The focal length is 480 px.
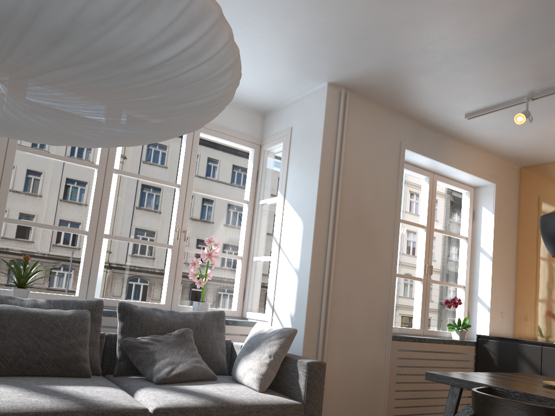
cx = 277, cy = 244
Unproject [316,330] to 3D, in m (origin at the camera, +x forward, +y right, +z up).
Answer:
(3.69, 0.30, -0.66)

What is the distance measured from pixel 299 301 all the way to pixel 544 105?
8.34ft

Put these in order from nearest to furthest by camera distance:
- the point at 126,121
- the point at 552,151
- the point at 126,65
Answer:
the point at 126,65 → the point at 126,121 → the point at 552,151

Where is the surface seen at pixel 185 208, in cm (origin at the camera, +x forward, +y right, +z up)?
(414, -80, 30)

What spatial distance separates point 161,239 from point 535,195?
50.2 m

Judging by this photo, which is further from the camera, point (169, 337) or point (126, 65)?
point (169, 337)

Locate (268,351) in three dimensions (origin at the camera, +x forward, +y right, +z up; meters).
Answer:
(3.07, -0.06, -0.69)

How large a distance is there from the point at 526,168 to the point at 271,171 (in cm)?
2661

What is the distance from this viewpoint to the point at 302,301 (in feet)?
12.2

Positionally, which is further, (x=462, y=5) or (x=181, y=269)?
(x=181, y=269)

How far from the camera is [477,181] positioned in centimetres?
511

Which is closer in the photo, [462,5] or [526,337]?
[462,5]

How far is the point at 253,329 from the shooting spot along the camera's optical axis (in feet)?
11.1

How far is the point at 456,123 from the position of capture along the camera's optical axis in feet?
14.4

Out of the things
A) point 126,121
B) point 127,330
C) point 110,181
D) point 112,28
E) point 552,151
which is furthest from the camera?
point 552,151

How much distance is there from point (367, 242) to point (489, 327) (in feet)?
6.20

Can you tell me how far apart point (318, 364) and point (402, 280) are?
154 ft

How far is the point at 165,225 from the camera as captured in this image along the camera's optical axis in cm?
5314

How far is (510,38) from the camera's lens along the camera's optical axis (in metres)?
3.03

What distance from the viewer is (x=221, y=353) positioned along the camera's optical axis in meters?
3.50

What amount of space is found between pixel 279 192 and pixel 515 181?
289 cm

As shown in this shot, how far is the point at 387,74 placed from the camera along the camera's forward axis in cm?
365

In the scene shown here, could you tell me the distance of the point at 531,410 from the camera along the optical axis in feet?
6.50
